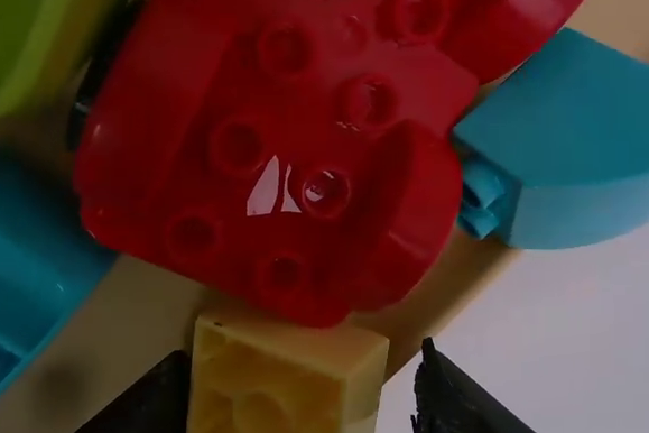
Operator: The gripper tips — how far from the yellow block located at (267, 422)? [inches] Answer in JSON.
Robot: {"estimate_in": 0.9}
